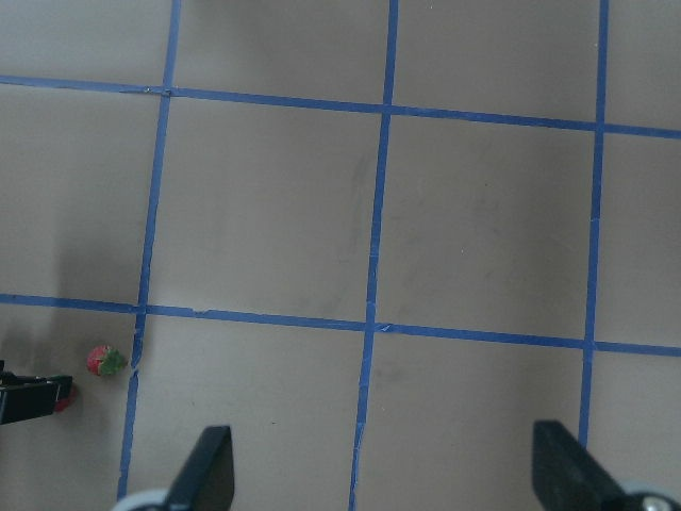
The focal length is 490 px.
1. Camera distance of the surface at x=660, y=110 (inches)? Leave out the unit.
21.3
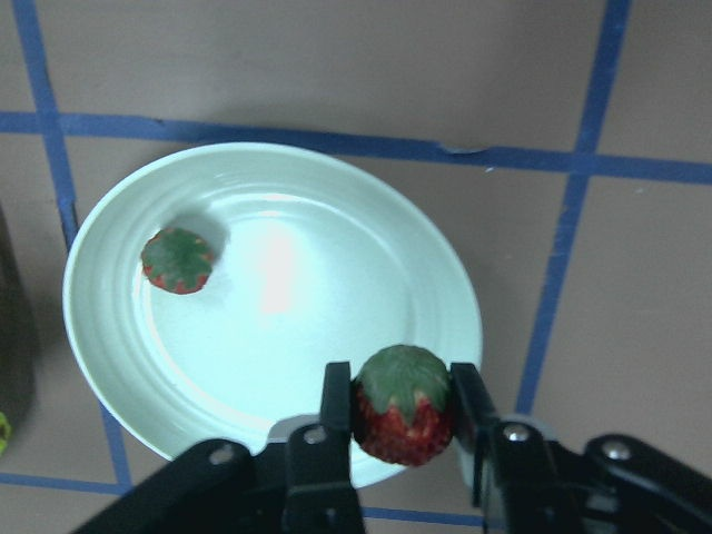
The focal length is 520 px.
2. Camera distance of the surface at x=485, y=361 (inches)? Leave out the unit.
11.0
